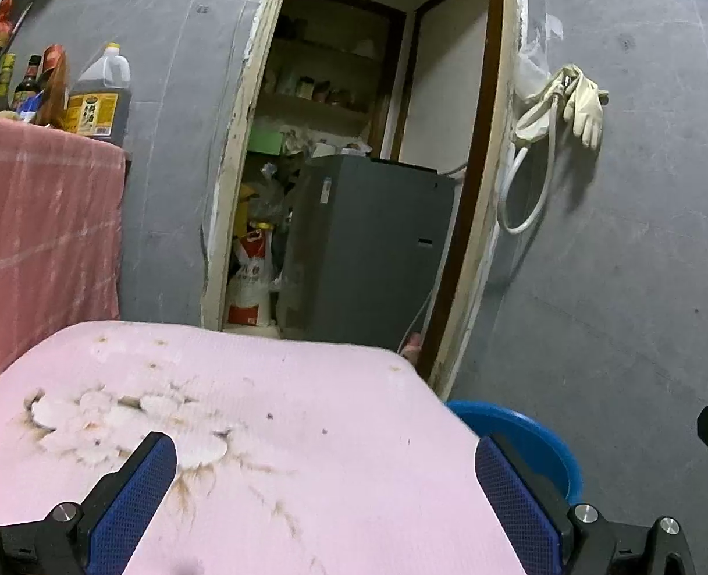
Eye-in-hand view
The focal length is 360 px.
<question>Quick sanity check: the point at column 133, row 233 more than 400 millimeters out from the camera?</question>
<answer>Yes.</answer>
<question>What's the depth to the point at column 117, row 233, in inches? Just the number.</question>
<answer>23.1</answer>
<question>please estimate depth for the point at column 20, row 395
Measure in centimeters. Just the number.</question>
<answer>18.5</answer>
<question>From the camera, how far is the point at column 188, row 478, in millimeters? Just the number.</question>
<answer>175</answer>
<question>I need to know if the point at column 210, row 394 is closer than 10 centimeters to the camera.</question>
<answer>No.</answer>
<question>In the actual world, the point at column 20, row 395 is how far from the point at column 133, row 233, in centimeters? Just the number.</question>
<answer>57.1</answer>
